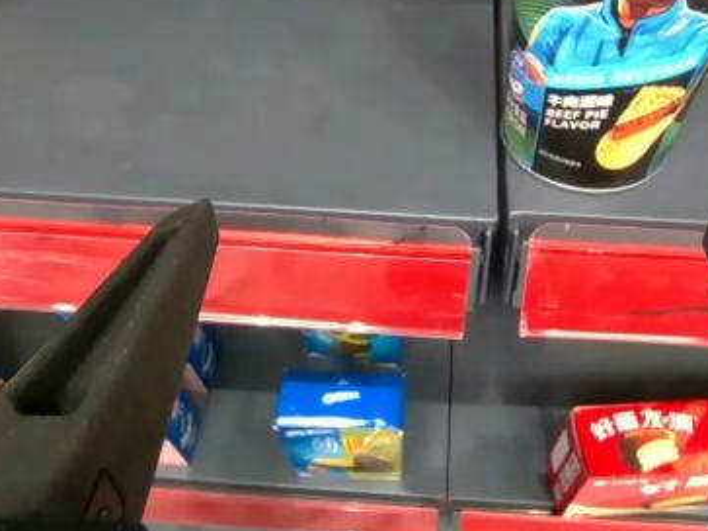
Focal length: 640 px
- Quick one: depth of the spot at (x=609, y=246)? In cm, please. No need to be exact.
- The camera's distance to the spot at (x=609, y=246) comes out to 22 cm.
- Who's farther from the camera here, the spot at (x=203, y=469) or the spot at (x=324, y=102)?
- Of the spot at (x=203, y=469) and the spot at (x=324, y=102), the more distant from the viewpoint is the spot at (x=203, y=469).
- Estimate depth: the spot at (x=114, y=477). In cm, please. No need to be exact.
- From where the picture was taken, the spot at (x=114, y=477) is about 8 cm away.
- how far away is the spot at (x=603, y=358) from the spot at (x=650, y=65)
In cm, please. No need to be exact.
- The actual distance between the spot at (x=650, y=65) and the spot at (x=603, y=358) is close to 46 cm.
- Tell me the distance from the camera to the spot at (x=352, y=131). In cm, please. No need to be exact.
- The spot at (x=352, y=131) is at a depth of 27 cm.
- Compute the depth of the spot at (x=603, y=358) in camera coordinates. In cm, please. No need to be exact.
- The spot at (x=603, y=358) sits 59 cm from the camera.
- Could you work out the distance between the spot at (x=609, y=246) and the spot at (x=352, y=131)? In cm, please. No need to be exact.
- The spot at (x=609, y=246) and the spot at (x=352, y=131) sit about 12 cm from each other.
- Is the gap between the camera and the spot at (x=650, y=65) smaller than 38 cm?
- yes
